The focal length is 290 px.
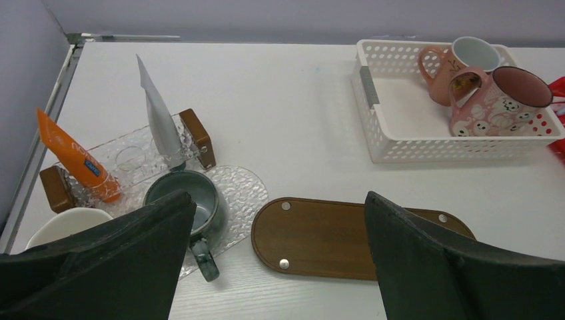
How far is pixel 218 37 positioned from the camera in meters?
0.60

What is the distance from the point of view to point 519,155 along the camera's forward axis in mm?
483

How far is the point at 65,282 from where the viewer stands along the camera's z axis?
6.5 cm

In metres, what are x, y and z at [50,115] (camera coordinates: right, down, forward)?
(-0.396, -0.080, 0.479)

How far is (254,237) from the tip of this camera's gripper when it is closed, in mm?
234

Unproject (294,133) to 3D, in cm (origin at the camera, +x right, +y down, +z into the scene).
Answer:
(1.3, -5.1, 48.7)

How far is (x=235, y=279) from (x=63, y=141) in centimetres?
24.5

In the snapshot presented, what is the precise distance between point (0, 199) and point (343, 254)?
48.7 cm

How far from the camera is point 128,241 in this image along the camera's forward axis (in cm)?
9.0

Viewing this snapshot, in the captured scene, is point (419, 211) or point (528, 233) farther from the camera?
point (528, 233)

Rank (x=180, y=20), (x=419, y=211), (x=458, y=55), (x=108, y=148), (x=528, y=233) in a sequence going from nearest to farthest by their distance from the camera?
(x=108, y=148), (x=419, y=211), (x=528, y=233), (x=458, y=55), (x=180, y=20)

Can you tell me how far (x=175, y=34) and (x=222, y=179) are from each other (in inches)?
13.92

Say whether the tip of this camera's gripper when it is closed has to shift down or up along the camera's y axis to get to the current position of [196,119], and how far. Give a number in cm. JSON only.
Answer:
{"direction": "up", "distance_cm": 7.5}

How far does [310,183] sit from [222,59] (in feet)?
1.00

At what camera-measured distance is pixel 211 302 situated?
35.0 cm

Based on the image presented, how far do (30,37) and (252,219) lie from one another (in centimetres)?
48.0

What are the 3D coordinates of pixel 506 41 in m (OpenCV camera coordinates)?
(0.522, -0.288, 0.676)

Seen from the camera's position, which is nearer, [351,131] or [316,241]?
[316,241]

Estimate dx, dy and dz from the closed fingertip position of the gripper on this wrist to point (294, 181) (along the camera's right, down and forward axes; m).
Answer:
(0.018, 0.012, 0.293)

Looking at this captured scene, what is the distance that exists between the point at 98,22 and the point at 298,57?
391 millimetres

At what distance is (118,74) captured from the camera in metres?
0.51

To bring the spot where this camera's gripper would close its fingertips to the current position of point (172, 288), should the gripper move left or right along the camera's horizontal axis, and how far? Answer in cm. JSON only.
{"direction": "left", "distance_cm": 4.4}

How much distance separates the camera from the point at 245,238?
0.39 m

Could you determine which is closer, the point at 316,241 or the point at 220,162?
the point at 316,241

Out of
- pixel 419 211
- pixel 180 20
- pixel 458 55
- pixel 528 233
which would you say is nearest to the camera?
pixel 419 211

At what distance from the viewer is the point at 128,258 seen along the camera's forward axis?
91 mm

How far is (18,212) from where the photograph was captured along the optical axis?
1.329 ft
